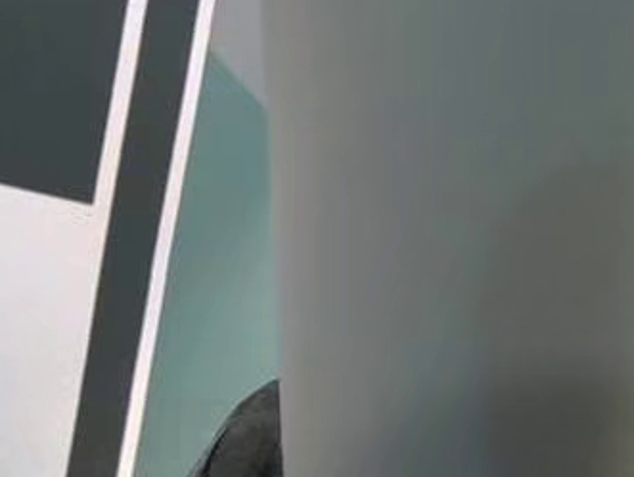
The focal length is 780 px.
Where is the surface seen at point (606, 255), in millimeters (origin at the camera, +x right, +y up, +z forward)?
(21, -1, 55)

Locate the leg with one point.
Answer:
[520,324]

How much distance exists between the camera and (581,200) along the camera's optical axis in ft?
0.180

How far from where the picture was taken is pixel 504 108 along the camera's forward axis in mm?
55

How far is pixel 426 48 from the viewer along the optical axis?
56 millimetres

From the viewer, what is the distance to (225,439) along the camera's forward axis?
0.232 feet

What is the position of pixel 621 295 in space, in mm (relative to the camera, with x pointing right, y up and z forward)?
(22, -4, 56)

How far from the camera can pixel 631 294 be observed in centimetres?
5.6

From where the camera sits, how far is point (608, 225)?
5.5cm

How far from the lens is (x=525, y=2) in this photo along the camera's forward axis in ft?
0.175

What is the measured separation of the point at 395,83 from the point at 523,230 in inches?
0.56

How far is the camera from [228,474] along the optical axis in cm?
6.5
